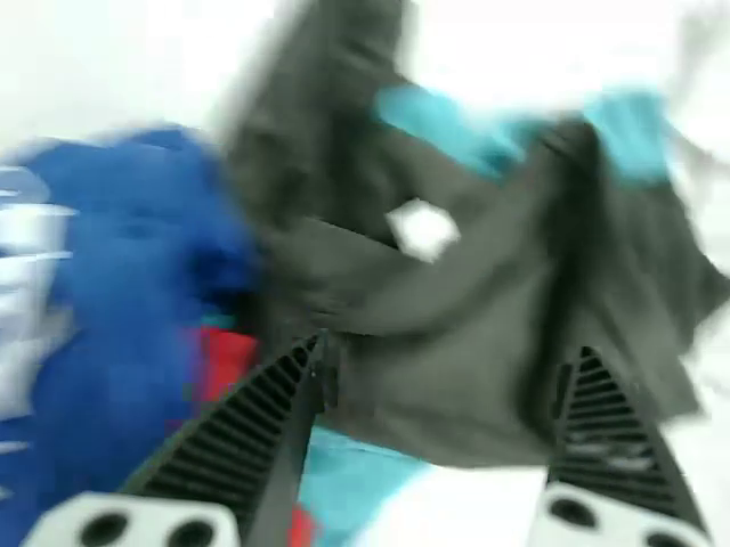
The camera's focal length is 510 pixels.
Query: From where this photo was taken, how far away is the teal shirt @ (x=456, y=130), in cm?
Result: around 22.9 centimeters
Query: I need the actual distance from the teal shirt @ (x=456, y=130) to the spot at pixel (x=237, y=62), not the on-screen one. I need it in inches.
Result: around 4.4 inches
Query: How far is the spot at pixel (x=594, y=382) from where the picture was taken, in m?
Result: around 0.104 meters
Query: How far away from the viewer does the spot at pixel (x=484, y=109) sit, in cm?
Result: around 24.0 centimeters
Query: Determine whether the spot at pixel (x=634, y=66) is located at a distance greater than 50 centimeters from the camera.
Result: no
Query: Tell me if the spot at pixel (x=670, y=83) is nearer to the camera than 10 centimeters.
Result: no
